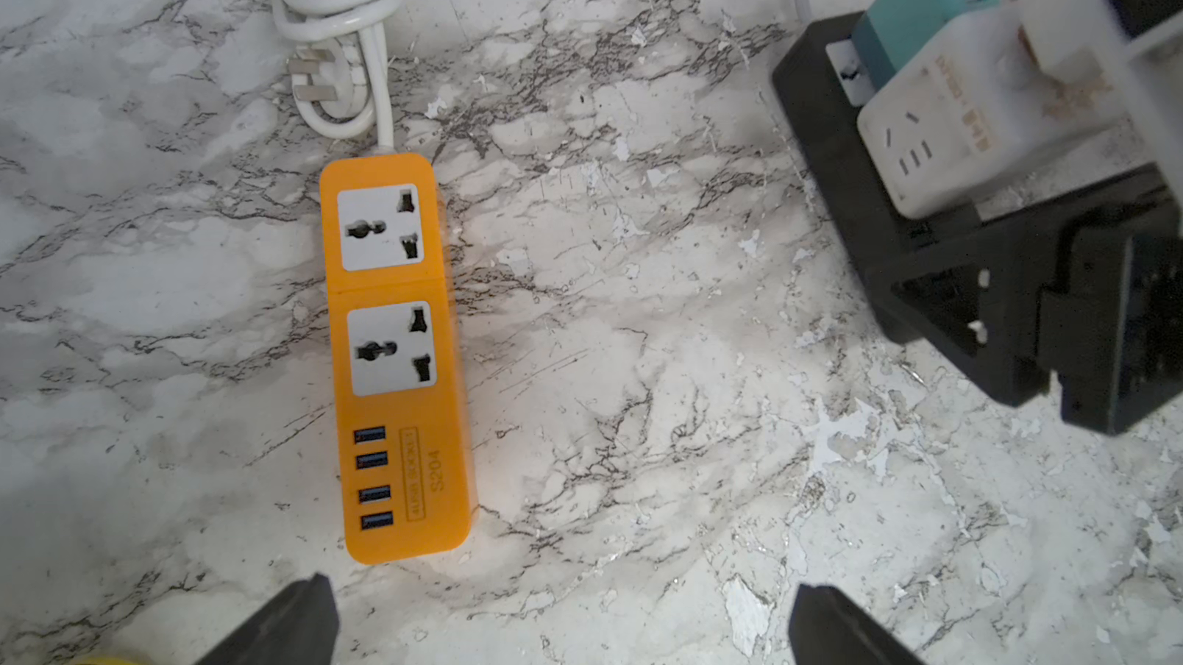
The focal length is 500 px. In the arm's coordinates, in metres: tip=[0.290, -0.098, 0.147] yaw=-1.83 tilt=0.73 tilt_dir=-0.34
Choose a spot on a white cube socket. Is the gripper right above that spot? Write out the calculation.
White cube socket: pixel (957, 131)
Where the gripper would land: (539, 525)
Offset right in the picture ≈ 0.154 m
Offset up in the picture ≈ 0.137 m
Picture right, in the arm's axes = (cos(yaw), sin(yaw)) = (cos(-1.83), sin(-1.83)) = (-0.256, -0.967)
Picture up, in the arm's axes = (-sin(yaw), cos(yaw)) = (0.967, -0.256)
Move = offset right × picture right + offset up × picture up = 0.154 × (-0.256, -0.967) + 0.137 × (0.967, -0.256) = (0.093, -0.184) m
Target = tip + move = (0.290, -0.098) + (0.093, -0.184) = (0.383, -0.282) m
Length of the move = √(0.093² + (-0.184)²) = 0.206 m
Lined up (within 0.02 m)? 0.206 ≥ 0.02, so no
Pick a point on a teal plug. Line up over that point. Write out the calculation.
Teal plug: pixel (918, 14)
Where the gripper would land: (539, 525)
Offset right in the picture ≈ 0.154 m
Offset up in the picture ≈ 0.194 m
Picture right, in the arm's axes = (cos(yaw), sin(yaw)) = (cos(-1.83), sin(-1.83)) = (-0.256, -0.967)
Picture up, in the arm's axes = (-sin(yaw), cos(yaw)) = (0.967, -0.256)
Move = offset right × picture right + offset up × picture up = 0.154 × (-0.256, -0.967) + 0.194 × (0.967, -0.256) = (0.148, -0.199) m
Target = tip + move = (0.290, -0.098) + (0.148, -0.199) = (0.438, -0.297) m
Length of the move = √(0.148² + (-0.199)²) = 0.248 m
Lined up to begin with (within 0.02 m)? 0.248 ≥ 0.02, so no
